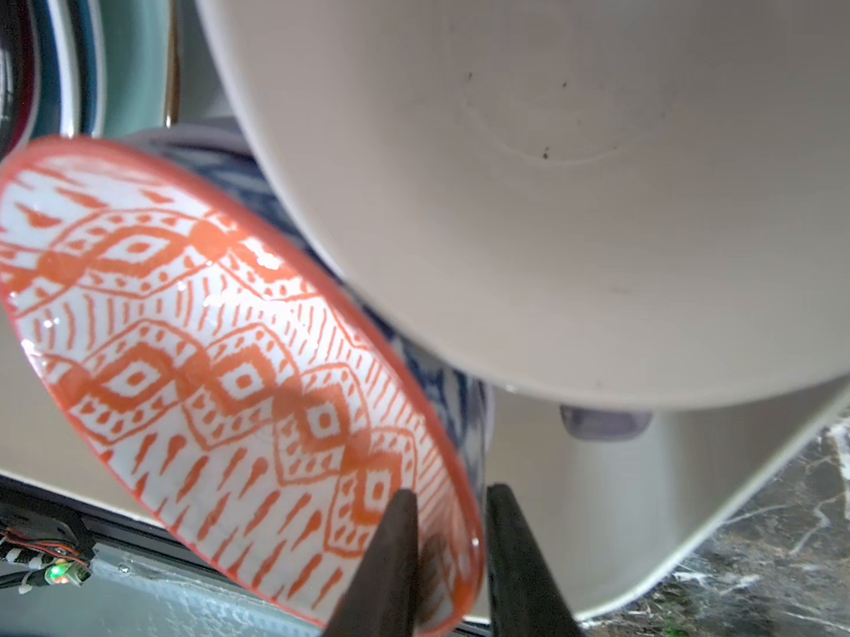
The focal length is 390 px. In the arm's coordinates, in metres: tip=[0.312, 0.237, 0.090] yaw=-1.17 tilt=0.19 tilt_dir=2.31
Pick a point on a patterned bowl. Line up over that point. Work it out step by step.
Patterned bowl: at (211, 328)
Going straight down, the gripper lands at: (449, 509)
Error right in the image ≈ -0.083 m
Error up in the image ≈ 0.018 m
Image right, in the arm's axes = (cos(yaw), sin(yaw)) = (cos(-1.17), sin(-1.17)) = (0.390, -0.921)
Image up, in the arm's axes = (-sin(yaw), cos(yaw)) = (0.921, 0.390)
Move = error right × image right + error up × image up = -0.083 × (0.390, -0.921) + 0.018 × (0.921, 0.390) = (-0.016, 0.083) m
Target = tip + move = (0.312, 0.237) + (-0.016, 0.083) = (0.296, 0.320) m
Distance to move = √((-0.016)² + 0.083²) = 0.085 m
Already lined up (within 0.02 m)? 0.085 ≥ 0.02, so no
